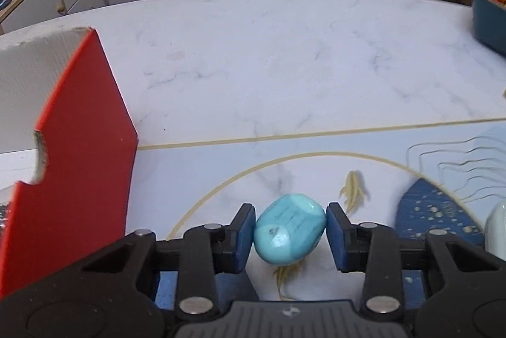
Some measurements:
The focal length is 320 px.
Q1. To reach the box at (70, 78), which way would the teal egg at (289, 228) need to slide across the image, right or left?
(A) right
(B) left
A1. B

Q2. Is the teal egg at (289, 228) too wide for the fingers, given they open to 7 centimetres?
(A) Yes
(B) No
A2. B

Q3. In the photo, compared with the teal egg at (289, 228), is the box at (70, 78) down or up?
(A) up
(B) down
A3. A

